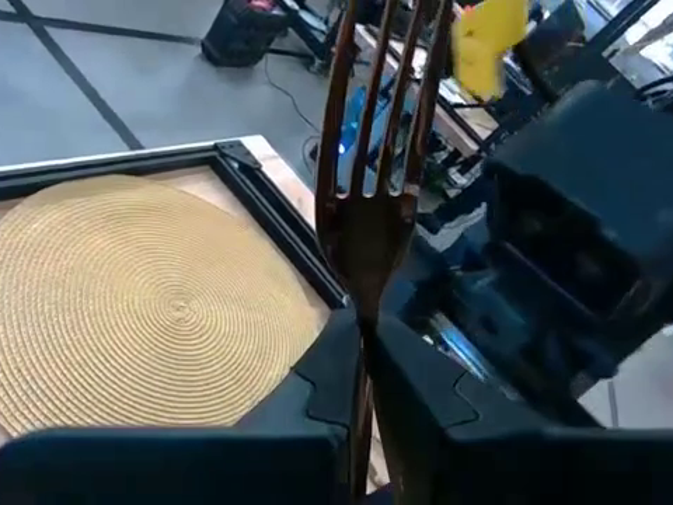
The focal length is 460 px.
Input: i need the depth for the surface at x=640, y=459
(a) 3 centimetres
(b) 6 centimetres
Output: (a)
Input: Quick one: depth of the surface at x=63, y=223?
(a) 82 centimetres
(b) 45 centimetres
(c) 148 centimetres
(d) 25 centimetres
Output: (b)
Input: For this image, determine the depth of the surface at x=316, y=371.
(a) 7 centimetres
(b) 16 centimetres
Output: (a)
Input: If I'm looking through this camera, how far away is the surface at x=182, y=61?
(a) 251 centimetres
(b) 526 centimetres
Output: (a)
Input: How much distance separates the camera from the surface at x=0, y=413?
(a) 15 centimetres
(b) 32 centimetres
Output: (b)
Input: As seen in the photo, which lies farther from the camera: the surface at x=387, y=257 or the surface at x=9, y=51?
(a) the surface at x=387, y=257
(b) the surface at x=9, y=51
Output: (b)
